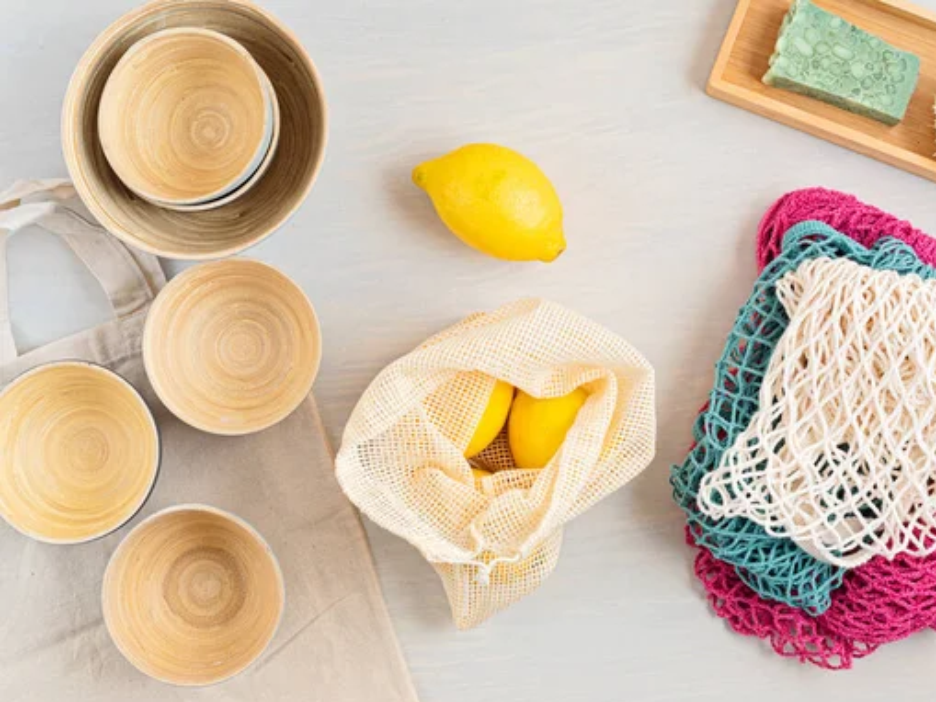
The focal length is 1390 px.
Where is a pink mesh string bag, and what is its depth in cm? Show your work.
Location: (876, 581)
Edges: (850, 666), (861, 203)
Size in pixels = sqrt((861 - 850)^2 + (666 - 203)^2) = 463 px
Real size: about 25.7 cm
Depth = focal length * real size / size in pixels = 1390 * 25.7 / 463 = 77.2 cm
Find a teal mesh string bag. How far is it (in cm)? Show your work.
Location: (741, 405)
Edges: (712, 552), (914, 254)
Size in pixels = sqrt((914 - 712)^2 + (552 - 254)^2) = 360 px
Real size: about 19.6 cm
Depth = focal length * real size / size in pixels = 1390 * 19.6 / 360 = 75.7 cm
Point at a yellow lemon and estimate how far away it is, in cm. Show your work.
Location: (495, 201)
Edges: (425, 162), (565, 245)
Size in pixels = sqrt((565 - 425)^2 + (245 - 162)^2) = 163 px
Real size: about 8.7 cm
Depth = focal length * real size / size in pixels = 1390 * 8.7 / 163 = 74.2 cm
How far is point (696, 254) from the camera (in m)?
0.79
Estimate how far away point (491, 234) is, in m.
0.74
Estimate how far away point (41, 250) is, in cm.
76.6
